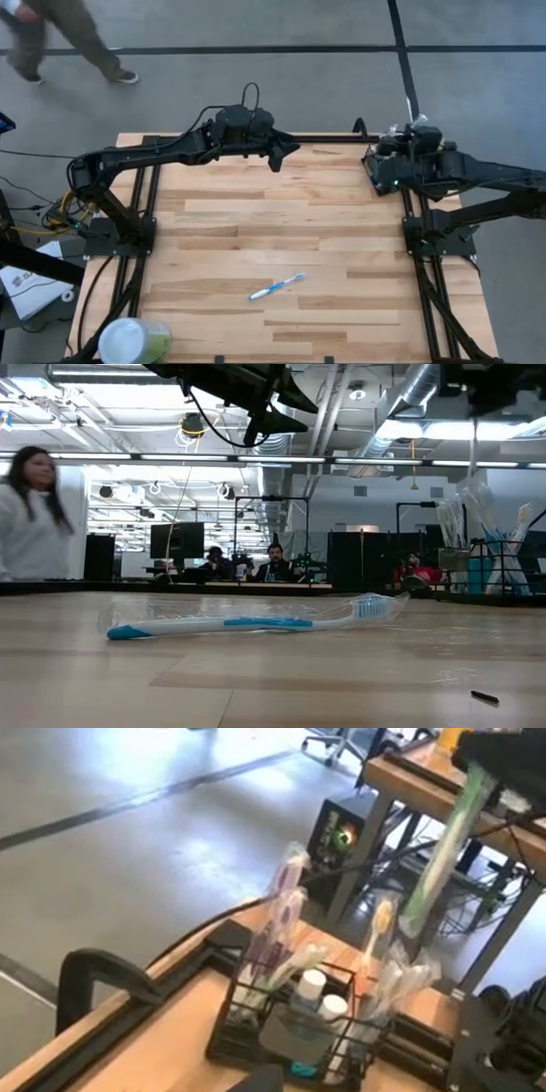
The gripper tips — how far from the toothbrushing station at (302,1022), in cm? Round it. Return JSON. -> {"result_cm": 34}
